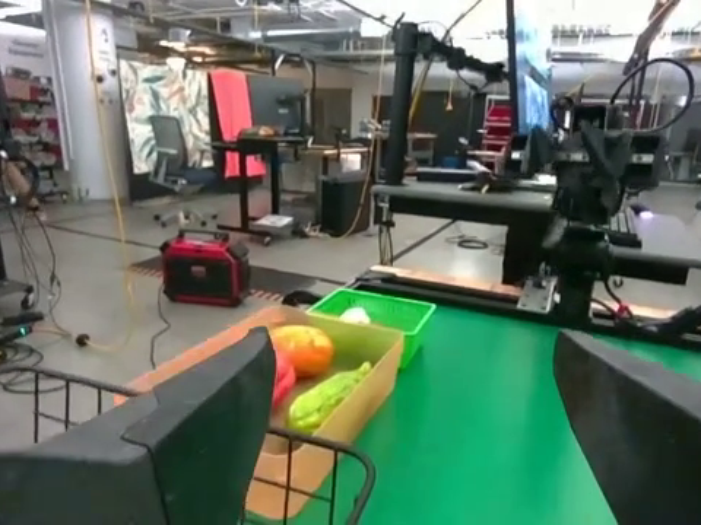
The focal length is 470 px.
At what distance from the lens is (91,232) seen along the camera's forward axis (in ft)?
14.827

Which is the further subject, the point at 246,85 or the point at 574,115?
the point at 246,85

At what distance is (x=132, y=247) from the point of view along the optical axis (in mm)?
4140

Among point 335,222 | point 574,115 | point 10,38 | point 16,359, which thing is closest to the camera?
point 574,115

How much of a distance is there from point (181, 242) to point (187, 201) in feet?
7.767

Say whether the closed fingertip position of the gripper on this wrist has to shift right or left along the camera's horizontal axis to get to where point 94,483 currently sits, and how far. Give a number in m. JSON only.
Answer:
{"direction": "left", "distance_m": 0.042}

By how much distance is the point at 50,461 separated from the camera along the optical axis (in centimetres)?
4.4

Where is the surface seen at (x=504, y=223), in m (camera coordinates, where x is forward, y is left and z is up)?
(1.088, -0.361, 0.091)

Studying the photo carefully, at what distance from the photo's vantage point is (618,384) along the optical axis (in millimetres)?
80

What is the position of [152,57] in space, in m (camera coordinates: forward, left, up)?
(5.357, 2.189, 2.279)

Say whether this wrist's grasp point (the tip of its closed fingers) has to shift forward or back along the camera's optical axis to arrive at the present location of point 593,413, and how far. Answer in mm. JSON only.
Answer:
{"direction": "back", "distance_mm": 21}

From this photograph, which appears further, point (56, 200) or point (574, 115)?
point (56, 200)

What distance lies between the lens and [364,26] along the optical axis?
5173mm

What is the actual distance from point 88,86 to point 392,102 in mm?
5156

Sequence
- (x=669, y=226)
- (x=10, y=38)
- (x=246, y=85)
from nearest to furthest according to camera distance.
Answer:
(x=669, y=226), (x=246, y=85), (x=10, y=38)

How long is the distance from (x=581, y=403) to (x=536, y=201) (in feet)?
3.418

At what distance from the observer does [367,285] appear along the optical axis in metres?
0.868

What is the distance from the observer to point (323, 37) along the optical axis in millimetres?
5263

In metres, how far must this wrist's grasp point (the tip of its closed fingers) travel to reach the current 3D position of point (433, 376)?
0.495

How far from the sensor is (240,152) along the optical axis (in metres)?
4.215

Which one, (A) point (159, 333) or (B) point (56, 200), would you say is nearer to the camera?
(A) point (159, 333)

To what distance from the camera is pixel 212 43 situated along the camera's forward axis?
542.8 centimetres

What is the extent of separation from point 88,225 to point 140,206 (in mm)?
705

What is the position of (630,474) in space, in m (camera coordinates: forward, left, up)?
(0.077, -0.048, -0.036)

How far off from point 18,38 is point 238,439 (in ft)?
20.584

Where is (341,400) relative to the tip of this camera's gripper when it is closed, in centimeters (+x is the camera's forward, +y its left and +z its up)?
(35.2, 2.5, -11.4)

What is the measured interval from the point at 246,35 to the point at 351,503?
19.117 ft
